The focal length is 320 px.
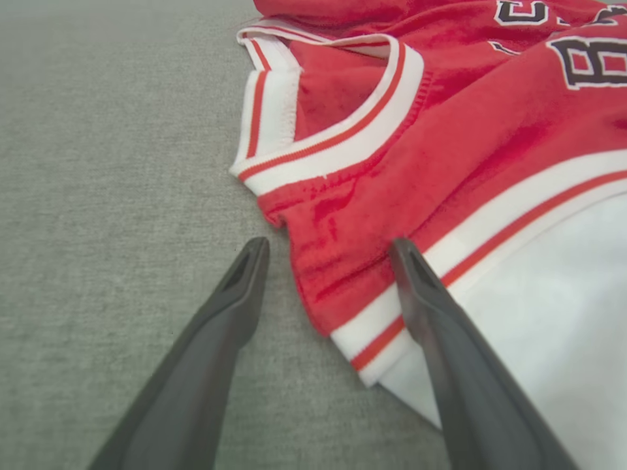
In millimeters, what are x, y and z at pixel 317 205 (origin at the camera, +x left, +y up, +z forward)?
(-2, 10, 109)

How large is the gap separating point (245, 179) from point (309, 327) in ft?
0.194

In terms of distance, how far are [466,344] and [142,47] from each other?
0.246m

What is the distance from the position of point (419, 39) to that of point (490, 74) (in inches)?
2.53

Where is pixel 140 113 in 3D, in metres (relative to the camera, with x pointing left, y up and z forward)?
(0.083, 0.059, 0.158)

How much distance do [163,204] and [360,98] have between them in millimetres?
95

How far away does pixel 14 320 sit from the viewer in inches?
4.05

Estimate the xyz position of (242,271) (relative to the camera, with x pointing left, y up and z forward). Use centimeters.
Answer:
(1.9, -1.0, 9.0)

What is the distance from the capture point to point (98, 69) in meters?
0.189

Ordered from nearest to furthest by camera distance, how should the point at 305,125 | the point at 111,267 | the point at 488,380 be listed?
1. the point at 488,380
2. the point at 111,267
3. the point at 305,125

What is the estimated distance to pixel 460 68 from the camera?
0.147 meters

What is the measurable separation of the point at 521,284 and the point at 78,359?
0.132 m

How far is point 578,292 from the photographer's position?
0.089m

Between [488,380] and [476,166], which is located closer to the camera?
[488,380]

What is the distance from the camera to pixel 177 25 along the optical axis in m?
0.231

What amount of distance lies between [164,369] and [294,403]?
0.125 ft

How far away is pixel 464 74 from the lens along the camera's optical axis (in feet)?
0.477

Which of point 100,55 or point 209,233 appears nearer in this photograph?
point 209,233

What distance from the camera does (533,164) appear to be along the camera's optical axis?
111 millimetres

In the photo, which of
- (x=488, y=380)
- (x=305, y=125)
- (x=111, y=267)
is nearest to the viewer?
(x=488, y=380)

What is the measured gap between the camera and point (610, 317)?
0.272ft

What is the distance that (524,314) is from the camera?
8.9cm

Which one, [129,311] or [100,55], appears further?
[100,55]
